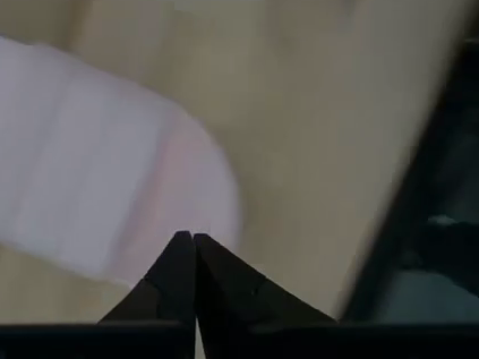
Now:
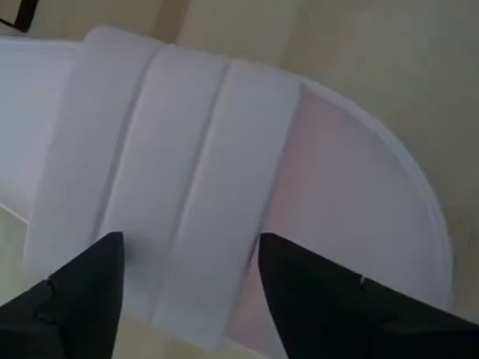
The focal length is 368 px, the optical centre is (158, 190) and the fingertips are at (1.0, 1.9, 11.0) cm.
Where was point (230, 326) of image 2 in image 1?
[108, 261]
